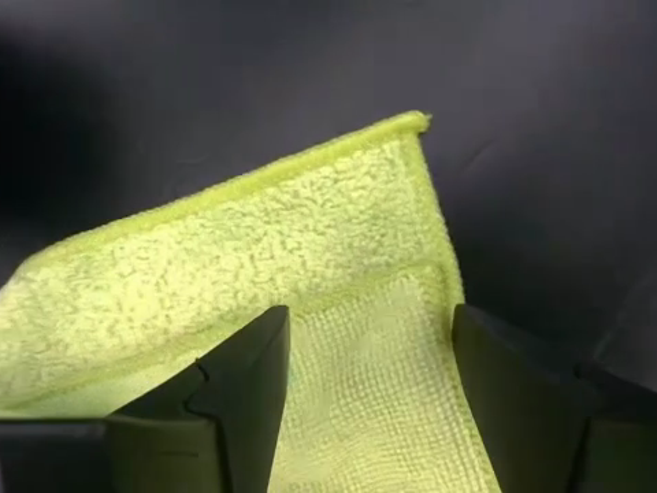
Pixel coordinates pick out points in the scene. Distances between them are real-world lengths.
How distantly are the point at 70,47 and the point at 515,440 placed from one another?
0.163 metres

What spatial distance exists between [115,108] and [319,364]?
101 millimetres

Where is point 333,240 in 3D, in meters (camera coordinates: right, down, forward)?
(0.001, -0.002, 0.125)

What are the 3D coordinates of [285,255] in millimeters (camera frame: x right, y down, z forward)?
(-12, 3, 128)

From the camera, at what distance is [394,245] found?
0.123 m

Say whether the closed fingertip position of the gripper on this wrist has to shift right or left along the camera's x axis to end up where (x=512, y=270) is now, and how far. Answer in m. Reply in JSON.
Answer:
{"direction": "right", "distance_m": 0.039}

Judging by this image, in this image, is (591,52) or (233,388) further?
(591,52)

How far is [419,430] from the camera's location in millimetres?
121

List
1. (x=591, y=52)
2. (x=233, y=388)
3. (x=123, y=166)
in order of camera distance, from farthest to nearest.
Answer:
1. (x=123, y=166)
2. (x=591, y=52)
3. (x=233, y=388)

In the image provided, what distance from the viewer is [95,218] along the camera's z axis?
0.463 ft

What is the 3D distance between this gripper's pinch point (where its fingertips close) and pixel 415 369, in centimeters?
2.2

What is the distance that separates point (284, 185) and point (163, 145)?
0.134ft

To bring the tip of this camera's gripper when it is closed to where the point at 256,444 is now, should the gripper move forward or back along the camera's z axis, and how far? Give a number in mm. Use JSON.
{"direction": "back", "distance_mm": 33}

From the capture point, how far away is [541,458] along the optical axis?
0.069 meters

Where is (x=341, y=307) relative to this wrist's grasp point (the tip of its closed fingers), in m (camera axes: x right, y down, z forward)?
(-0.008, -0.003, 0.014)

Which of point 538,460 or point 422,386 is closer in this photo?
point 538,460

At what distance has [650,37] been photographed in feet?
0.369

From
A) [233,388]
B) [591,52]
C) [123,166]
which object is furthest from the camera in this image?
[123,166]

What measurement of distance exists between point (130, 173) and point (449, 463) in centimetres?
12.7

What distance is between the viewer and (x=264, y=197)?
5.10 inches

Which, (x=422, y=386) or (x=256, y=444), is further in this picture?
(x=422, y=386)

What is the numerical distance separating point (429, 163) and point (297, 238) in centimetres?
4.3

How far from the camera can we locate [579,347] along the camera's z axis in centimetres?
11.8

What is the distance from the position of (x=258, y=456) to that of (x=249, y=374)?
17mm

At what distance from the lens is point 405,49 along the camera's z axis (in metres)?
0.123

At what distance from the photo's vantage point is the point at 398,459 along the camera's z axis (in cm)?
12.2

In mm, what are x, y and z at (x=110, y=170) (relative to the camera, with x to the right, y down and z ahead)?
(-69, -24, 140)
